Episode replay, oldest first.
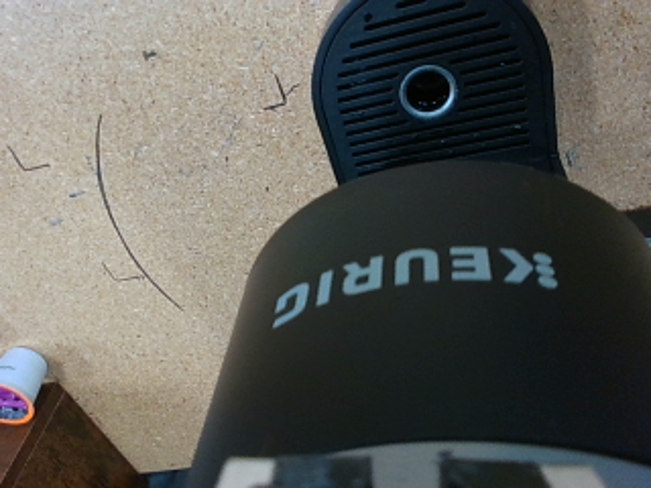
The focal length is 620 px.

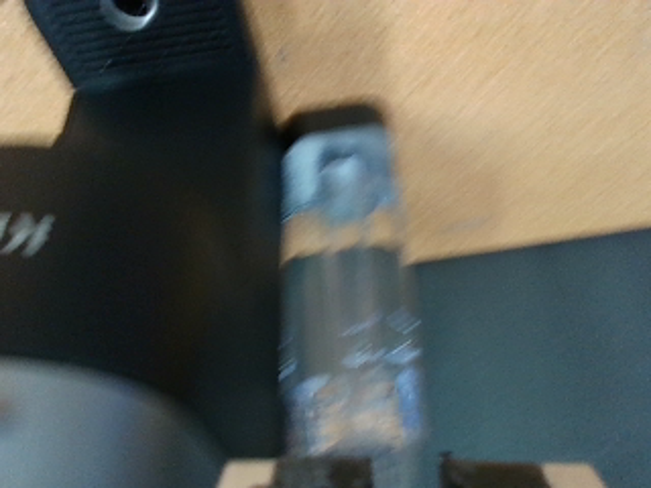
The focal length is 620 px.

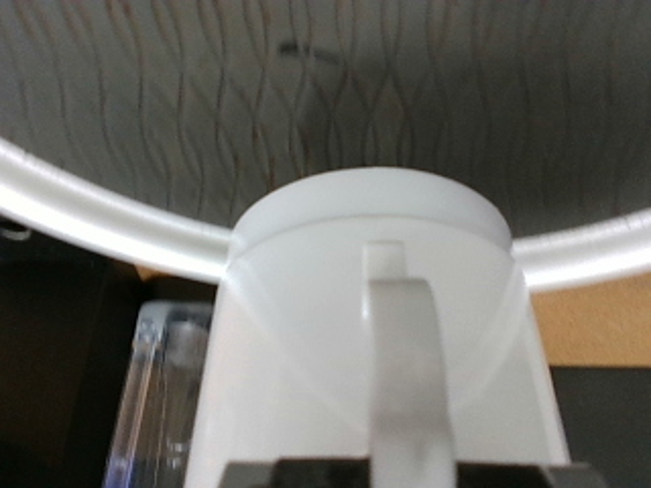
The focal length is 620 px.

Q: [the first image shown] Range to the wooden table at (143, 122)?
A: It's roughly 14.7 inches from the lens.
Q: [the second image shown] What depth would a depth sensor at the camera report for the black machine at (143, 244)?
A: It's about 8.0 inches away.
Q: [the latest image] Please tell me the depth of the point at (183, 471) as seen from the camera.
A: Somewhere near 20.5 inches.
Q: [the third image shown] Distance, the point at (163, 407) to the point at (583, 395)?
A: Roughly 18.8 inches.
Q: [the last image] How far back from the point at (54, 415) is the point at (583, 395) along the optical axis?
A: The point at (583, 395) is 11.4 inches farther back.
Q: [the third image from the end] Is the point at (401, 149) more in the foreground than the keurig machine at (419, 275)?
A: No
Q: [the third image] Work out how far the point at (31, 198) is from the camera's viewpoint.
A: 7.0 inches.
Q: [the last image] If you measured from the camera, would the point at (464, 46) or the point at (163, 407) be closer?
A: The point at (464, 46), by the look of it.
